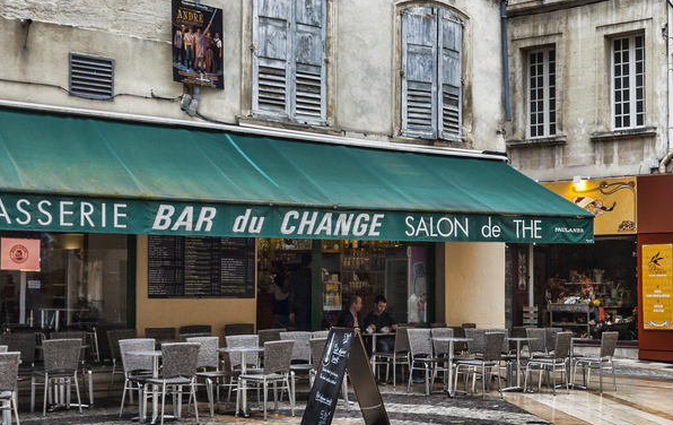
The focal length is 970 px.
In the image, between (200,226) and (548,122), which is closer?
(200,226)

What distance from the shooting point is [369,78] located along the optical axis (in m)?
14.8

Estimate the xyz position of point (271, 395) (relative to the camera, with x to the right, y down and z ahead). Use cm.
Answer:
(-82, 238, 1293)

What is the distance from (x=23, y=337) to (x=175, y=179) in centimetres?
251

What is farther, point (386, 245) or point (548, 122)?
point (548, 122)

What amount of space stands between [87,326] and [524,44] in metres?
11.6

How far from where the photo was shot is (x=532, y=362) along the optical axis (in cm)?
1311

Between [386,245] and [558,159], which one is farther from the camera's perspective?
[558,159]

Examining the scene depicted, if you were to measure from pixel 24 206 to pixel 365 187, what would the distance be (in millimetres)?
4389

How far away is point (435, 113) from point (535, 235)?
2.75 meters

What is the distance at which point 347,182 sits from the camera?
1314cm

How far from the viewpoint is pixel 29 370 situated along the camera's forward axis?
11.8m

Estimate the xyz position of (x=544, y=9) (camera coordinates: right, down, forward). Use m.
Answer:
(4.34, -4.25, 20.02)

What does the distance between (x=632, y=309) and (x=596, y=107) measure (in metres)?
4.17

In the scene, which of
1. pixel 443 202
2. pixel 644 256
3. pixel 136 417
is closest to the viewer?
pixel 136 417

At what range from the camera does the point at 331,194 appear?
12554mm

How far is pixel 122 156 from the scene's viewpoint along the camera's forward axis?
1198cm

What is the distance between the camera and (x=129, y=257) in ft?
42.2

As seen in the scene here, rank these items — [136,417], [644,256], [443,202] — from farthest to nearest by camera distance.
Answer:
[644,256]
[443,202]
[136,417]

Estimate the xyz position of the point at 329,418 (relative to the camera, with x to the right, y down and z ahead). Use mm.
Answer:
(-58, 1920, 9163)

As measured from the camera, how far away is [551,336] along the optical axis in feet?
43.9

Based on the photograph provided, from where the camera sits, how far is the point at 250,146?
1334cm

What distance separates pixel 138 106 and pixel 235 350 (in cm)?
359
